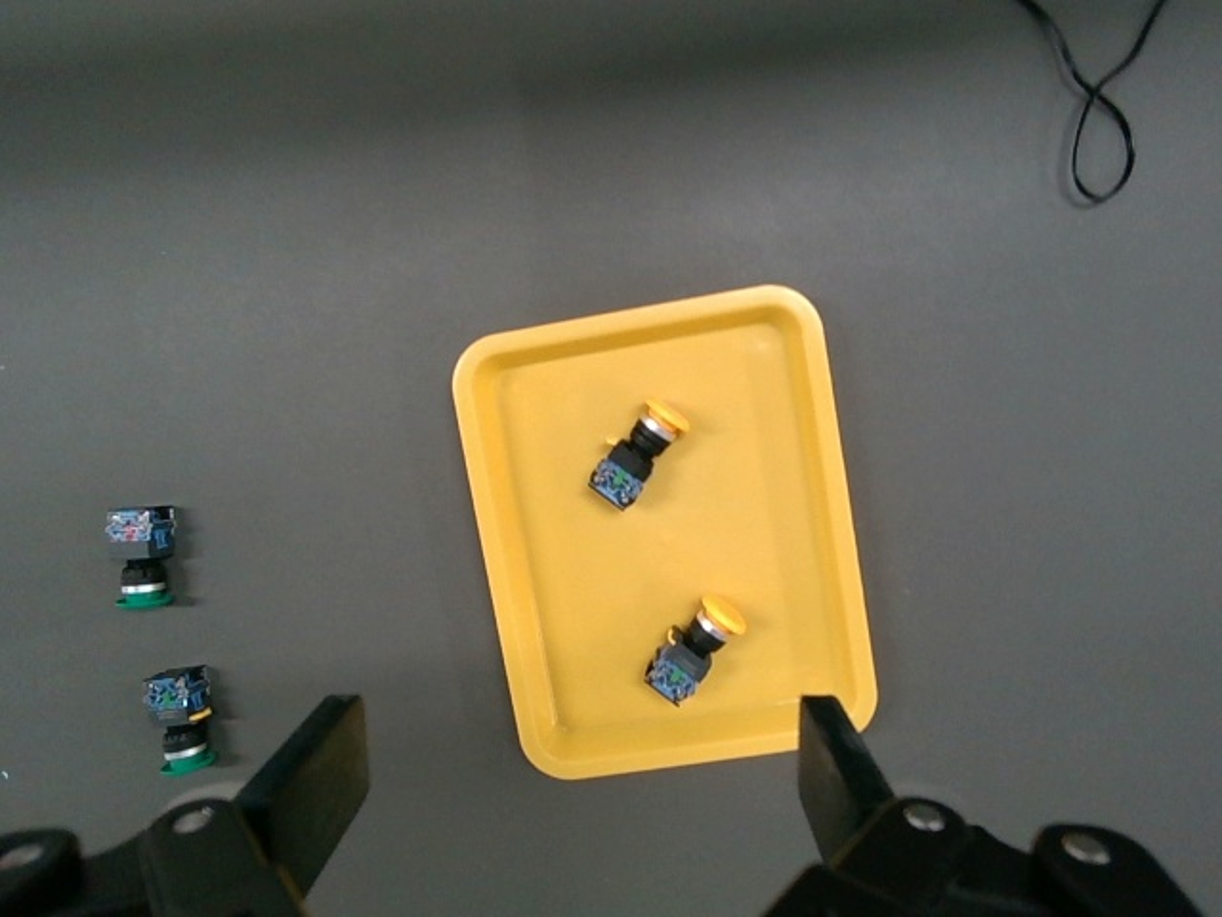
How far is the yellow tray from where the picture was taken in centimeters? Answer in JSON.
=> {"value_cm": 55.2}
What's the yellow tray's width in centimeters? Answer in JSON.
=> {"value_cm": 26.3}
